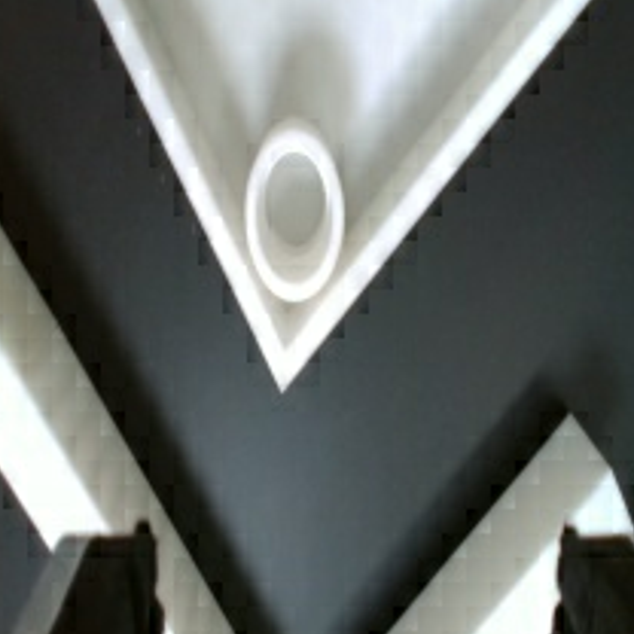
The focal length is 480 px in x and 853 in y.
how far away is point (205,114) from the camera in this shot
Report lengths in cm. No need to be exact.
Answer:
I'd say 18 centimeters.
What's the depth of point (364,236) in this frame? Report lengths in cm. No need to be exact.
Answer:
Roughly 17 centimeters from the viewpoint.
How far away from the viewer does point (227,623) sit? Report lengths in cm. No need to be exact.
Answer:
The depth is 21 centimeters.
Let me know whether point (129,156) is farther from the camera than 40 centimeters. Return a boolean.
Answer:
False
